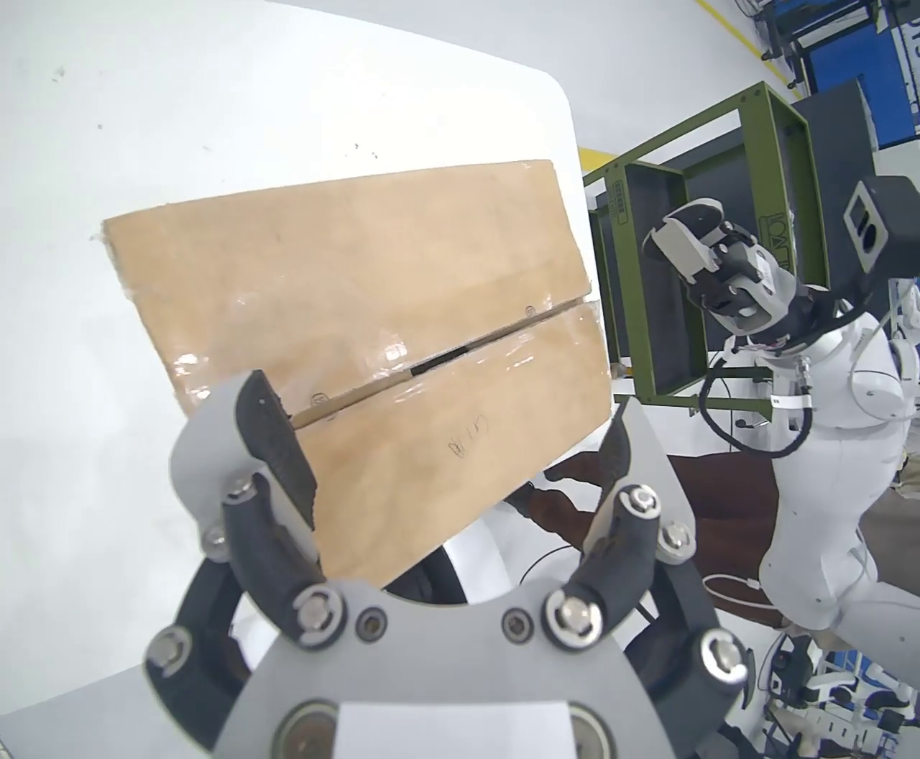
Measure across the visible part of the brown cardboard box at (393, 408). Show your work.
True size ≈ 24.1 cm
Edge pixels: (323, 182), (436, 546)
Size in the image = √((436 - 323)² + (546 - 182)²) = 381 px
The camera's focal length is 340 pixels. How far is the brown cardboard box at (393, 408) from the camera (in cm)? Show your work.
Distance = focal length · true size / size in the image = 340 · 24.1 / 381 = 21.5 cm
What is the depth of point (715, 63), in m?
2.309
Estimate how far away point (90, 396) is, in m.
0.258
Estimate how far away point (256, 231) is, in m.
0.176
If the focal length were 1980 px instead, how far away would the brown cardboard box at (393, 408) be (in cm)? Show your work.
Distance = focal length · true size / size in the image = 1980 · 24.1 / 381 = 125.2 cm
